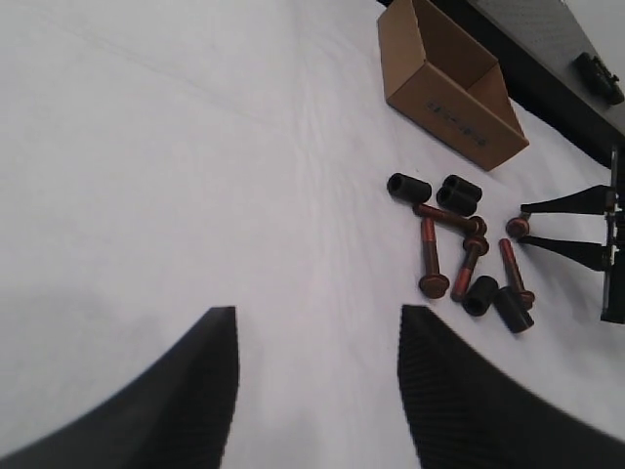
Along the viewing direction, how far away is point x=195, y=375?
Options: 12.1 cm | 25.1 cm | 17.5 cm | 8.4 cm
Answer: 8.4 cm
Could you work out the distance between point x=381, y=382 and point x=565, y=25?
Options: 30.3 cm | 100.0 cm | 55.0 cm
Answer: 100.0 cm
what depth is point x=397, y=203 at
Options: 37.5 cm | 77.5 cm
Answer: 37.5 cm
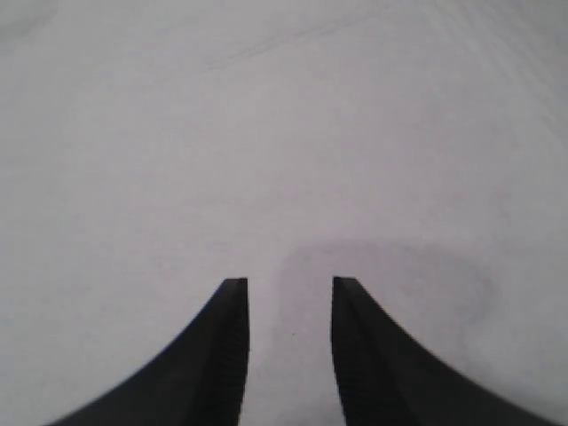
Along the viewing direction, how far away is point x=513, y=228?
Options: 46.8 cm | 73.8 cm | 18.8 cm | 29.6 cm
Answer: 18.8 cm
Could you work out the distance between point x=156, y=178 and point x=8, y=68?
Options: 32.9 cm | 5.7 cm | 10.2 cm | 18.3 cm
Answer: 18.3 cm
what depth is point x=8, y=68 at
Options: 33.3 cm | 66.9 cm
Answer: 33.3 cm
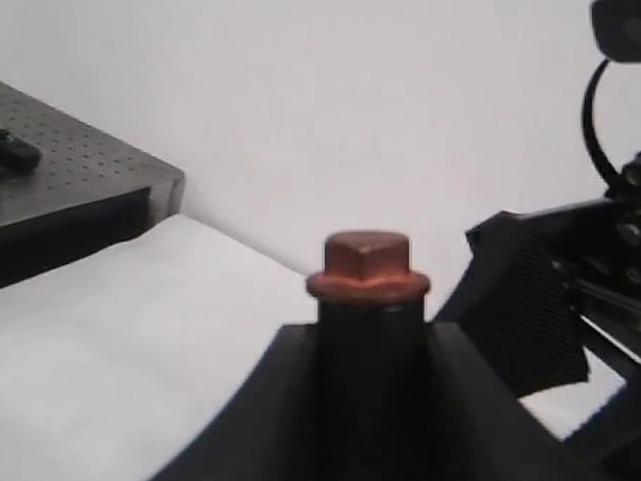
Along the viewing direction, how far away is point x=329, y=300?
Options: 10.9 cm | 18.5 cm | 6.4 cm
Answer: 10.9 cm
Could you work out the distance between point x=413, y=343 and point x=381, y=165?
Options: 29.9 cm | 132.8 cm | 63.0 cm
Answer: 63.0 cm
what depth is point x=413, y=343 at
Options: 6.4 cm | 10.8 cm
Answer: 10.8 cm
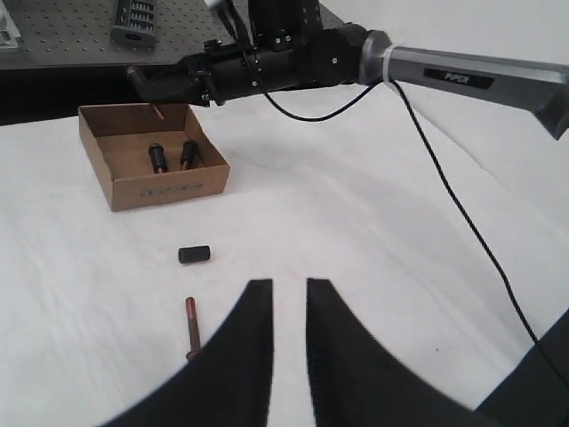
Along the viewing direction, how far away is point x=295, y=259?
Options: 124.3 cm | 56.7 cm | 25.8 cm
Answer: 56.7 cm
Could you work out the distance between point x=208, y=233 and point x=180, y=330?
Options: 8.2 cm | 13.7 cm
Answer: 13.7 cm
what depth is point x=180, y=330 at
Options: 179.5 cm | 89.9 cm | 22.5 cm | 45.0 cm
Answer: 45.0 cm
